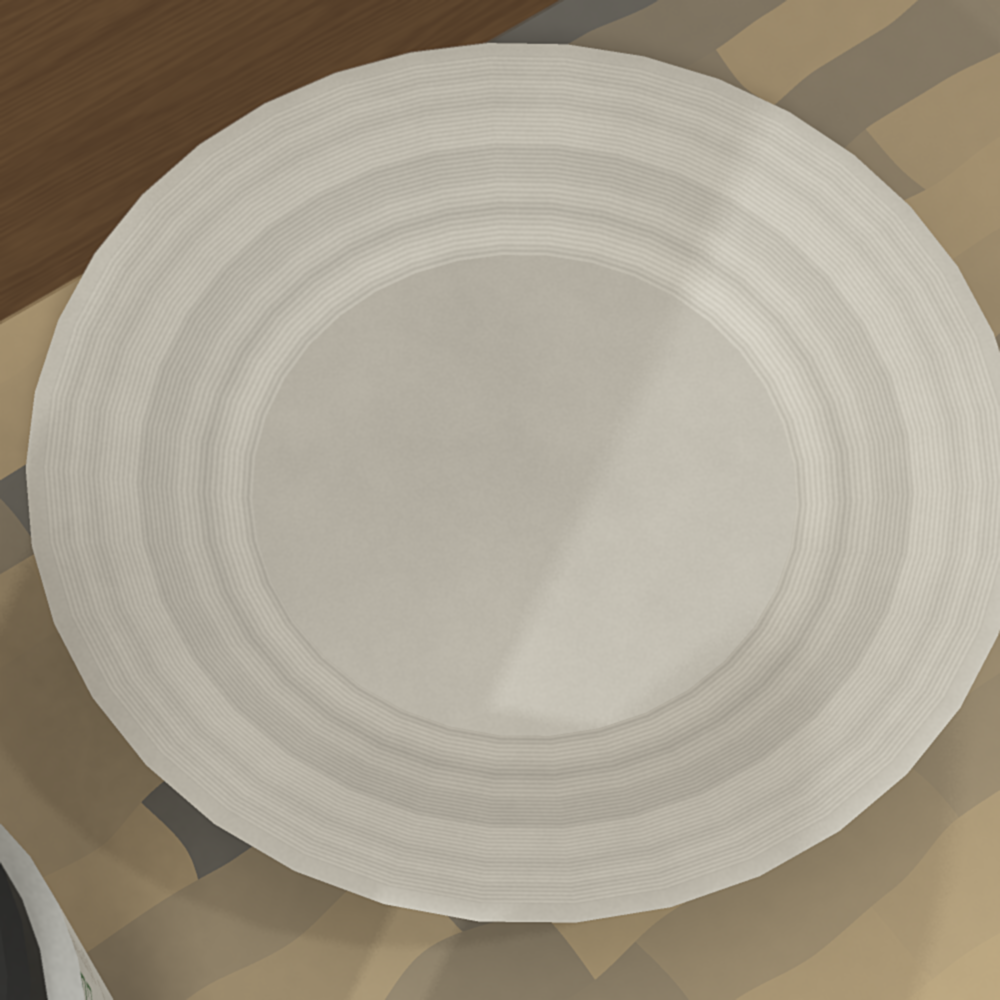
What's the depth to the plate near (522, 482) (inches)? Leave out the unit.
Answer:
16.1
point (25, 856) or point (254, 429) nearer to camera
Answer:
point (25, 856)
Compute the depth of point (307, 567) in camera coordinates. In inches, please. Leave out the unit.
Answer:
15.7
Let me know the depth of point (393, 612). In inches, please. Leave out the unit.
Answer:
15.6
